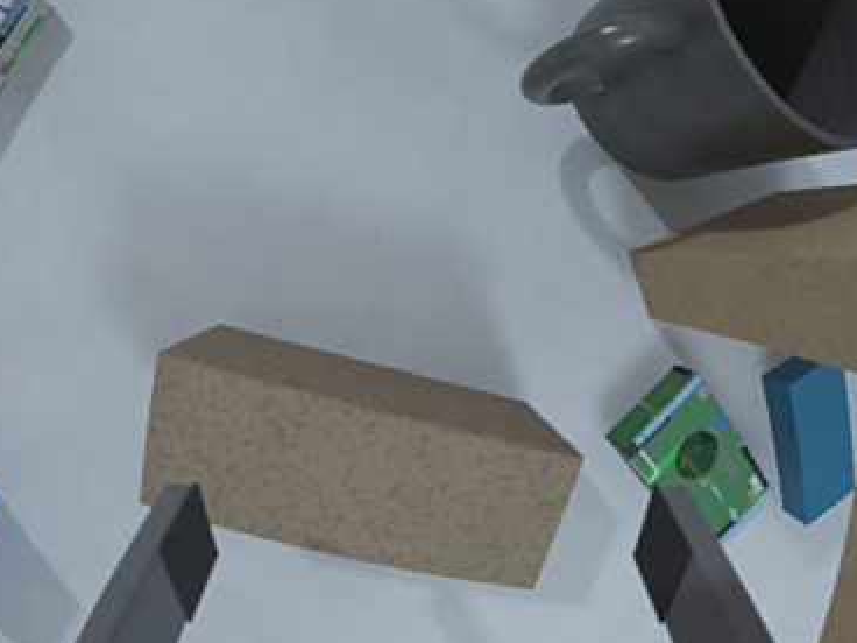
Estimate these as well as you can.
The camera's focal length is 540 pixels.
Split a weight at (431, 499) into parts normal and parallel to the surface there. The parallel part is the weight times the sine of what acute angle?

~0°

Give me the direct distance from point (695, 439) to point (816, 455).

~7.1 centimetres

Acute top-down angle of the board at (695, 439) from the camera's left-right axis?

~47°

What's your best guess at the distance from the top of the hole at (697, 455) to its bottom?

~1.3 centimetres

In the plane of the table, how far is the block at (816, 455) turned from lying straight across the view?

~66°

